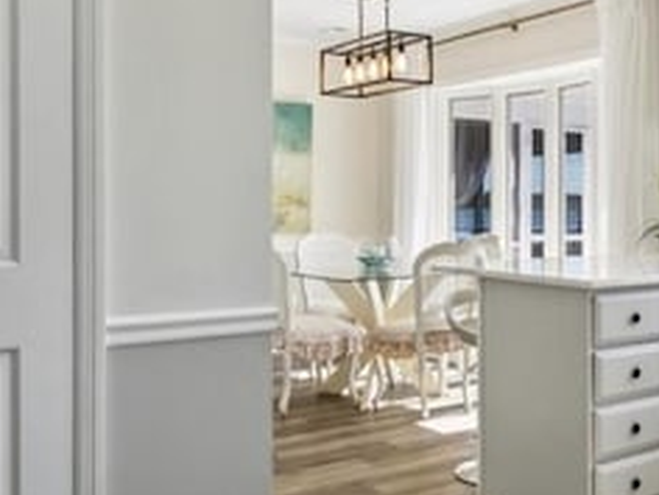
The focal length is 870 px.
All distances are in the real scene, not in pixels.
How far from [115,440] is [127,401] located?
0.31 ft

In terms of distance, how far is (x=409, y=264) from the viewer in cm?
595

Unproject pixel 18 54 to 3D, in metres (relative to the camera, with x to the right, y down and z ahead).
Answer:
(-0.68, -0.44, 2.21)

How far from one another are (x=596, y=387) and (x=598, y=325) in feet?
0.70

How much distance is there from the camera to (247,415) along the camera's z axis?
2.47 metres

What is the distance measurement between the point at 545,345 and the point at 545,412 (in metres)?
0.24

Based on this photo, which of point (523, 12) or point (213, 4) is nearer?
point (213, 4)

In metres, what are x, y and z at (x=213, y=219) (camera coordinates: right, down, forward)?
(-0.28, -0.08, 2.41)

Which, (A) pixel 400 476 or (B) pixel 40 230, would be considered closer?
(B) pixel 40 230

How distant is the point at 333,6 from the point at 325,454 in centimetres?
304

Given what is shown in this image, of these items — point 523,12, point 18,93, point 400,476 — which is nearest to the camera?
point 18,93

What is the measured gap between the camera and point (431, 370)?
5.62m

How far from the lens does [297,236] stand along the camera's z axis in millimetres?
7018

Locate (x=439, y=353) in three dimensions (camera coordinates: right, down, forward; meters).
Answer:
(0.66, 0.62, 5.10)

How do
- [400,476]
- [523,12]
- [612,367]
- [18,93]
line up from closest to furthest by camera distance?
1. [18,93]
2. [612,367]
3. [400,476]
4. [523,12]

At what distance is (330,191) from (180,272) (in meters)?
4.86

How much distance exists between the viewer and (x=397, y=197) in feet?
23.4

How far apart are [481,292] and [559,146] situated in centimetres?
264

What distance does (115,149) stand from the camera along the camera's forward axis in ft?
7.56

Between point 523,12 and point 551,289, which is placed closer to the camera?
point 551,289

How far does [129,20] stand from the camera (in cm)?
230

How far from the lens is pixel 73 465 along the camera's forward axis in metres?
2.30

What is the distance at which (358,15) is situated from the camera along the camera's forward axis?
604 centimetres
